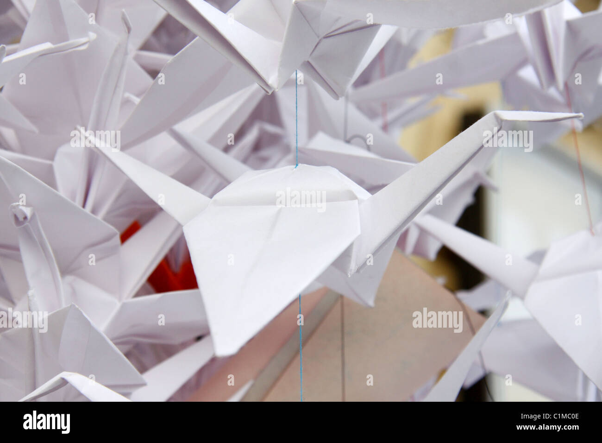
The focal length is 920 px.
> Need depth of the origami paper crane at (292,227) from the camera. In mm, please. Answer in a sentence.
Its depth is about 276 mm.
